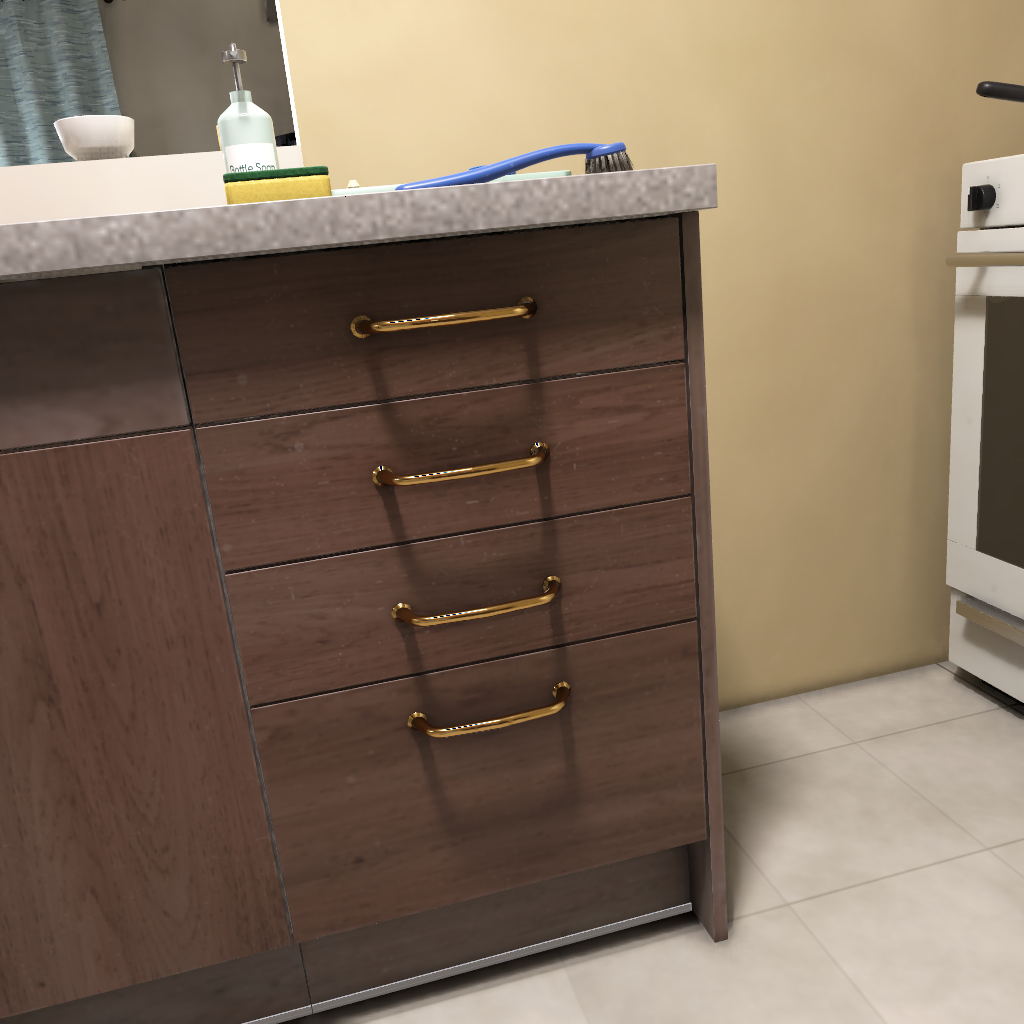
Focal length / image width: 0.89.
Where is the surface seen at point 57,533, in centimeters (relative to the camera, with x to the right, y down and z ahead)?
(-41.3, 2.0, 83.6)

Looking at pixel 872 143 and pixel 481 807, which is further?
pixel 872 143

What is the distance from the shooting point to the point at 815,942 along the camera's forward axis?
44.46 inches

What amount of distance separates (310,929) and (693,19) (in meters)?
1.34

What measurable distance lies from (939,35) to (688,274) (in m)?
0.92

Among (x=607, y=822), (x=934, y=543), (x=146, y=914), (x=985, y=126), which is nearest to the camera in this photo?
(x=146, y=914)

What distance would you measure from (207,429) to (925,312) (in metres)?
1.28

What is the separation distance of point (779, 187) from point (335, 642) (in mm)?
1045

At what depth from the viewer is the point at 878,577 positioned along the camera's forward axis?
1.71 meters

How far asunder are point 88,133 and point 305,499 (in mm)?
704

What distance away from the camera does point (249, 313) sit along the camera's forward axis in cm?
83.1

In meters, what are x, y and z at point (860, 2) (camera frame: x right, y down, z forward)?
(0.543, -0.794, 1.434)

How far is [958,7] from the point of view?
4.842 feet

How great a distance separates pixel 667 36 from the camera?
54.09 inches

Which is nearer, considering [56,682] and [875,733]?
[56,682]

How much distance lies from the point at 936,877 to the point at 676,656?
0.53 metres

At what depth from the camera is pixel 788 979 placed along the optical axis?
107.8 centimetres

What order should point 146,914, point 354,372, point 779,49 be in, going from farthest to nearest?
point 779,49 > point 146,914 > point 354,372

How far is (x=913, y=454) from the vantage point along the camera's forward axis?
166.0 centimetres

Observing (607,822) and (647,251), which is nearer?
(647,251)

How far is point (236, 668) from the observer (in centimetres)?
90.8

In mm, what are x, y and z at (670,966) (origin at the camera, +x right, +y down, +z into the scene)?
(192, 551, 1115)

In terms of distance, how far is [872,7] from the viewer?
1.44 m
